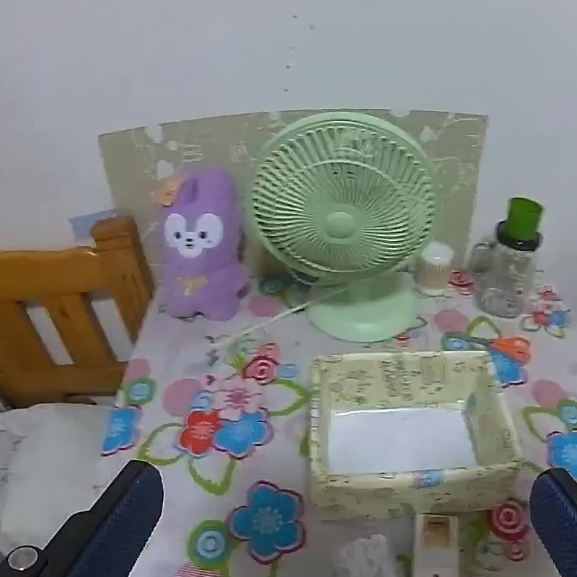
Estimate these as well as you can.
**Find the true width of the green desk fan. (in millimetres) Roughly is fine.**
210 millimetres

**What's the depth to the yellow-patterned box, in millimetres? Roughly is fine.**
510 millimetres

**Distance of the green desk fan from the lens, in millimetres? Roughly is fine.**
437 millimetres

